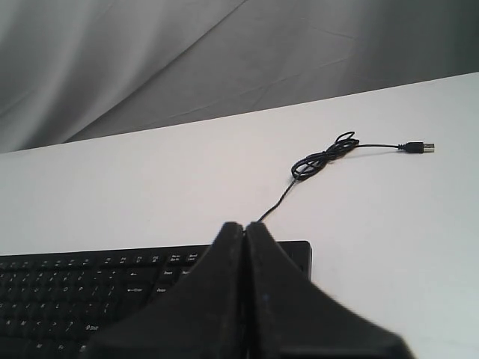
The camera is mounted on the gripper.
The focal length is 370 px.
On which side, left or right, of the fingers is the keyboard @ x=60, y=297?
For the keyboard @ x=60, y=297, it's left.
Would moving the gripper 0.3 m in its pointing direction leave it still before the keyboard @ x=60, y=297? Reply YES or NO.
NO.
